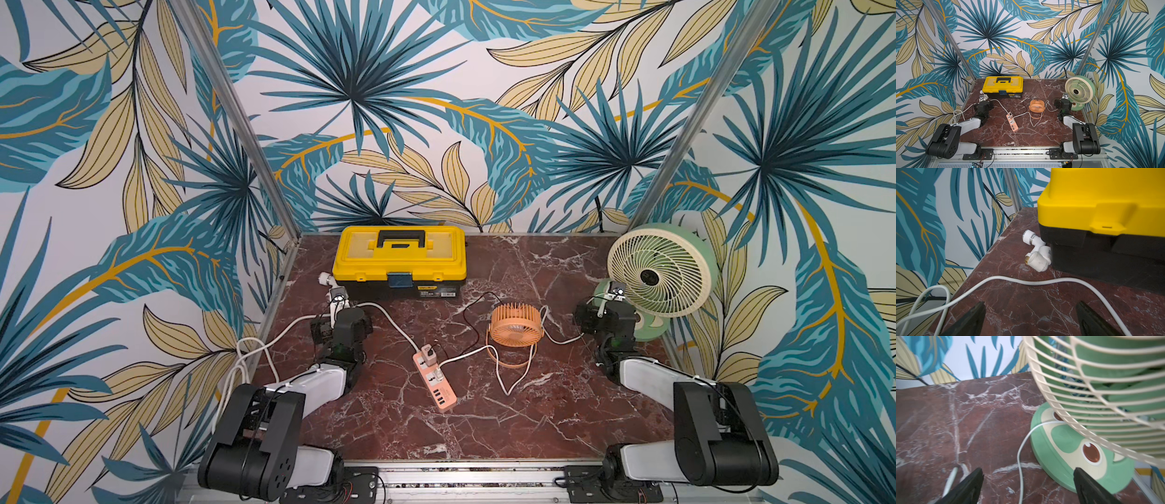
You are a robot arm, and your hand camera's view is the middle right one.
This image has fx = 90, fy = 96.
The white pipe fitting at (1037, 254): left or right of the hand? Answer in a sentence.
With the gripper as reference, the white pipe fitting at (1037, 254) sits to the right.
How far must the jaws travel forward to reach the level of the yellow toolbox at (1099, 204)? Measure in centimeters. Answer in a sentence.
Projected onto the approach axis, the distance from the fingertips to the yellow toolbox at (1099, 204) comes to 3 cm.
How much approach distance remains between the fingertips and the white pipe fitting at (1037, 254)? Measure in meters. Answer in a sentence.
Along the tool axis, the white pipe fitting at (1037, 254) sits beyond the tool tip by 0.12 m.
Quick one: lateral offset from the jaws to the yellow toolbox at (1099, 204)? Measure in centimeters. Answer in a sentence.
Centering the tool tip on the yellow toolbox at (1099, 204) calls for a sideways translation of 6 cm right.
